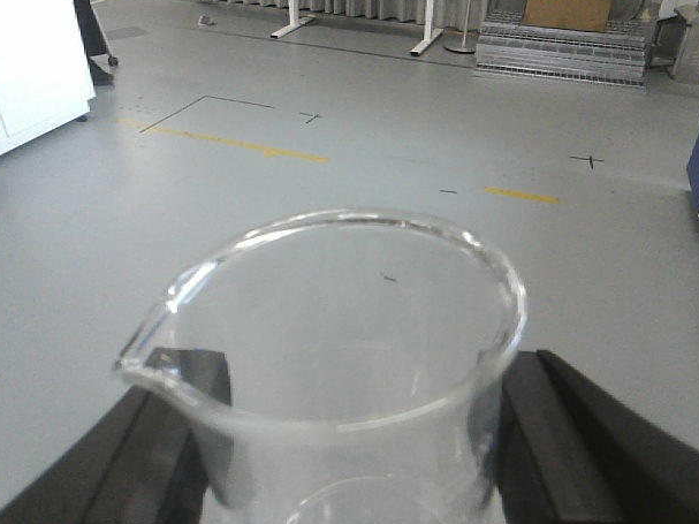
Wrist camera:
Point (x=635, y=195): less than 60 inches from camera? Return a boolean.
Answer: false
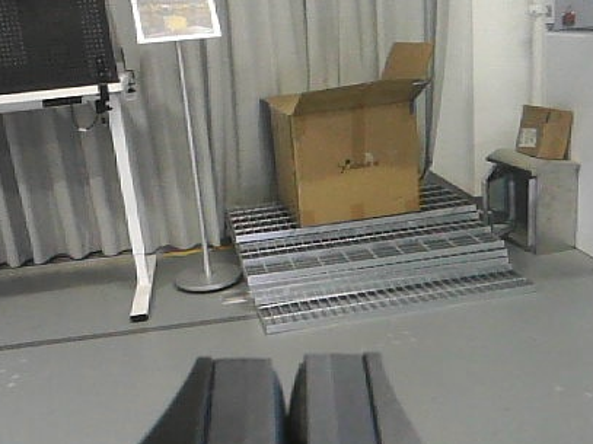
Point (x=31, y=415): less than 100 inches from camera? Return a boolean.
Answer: true
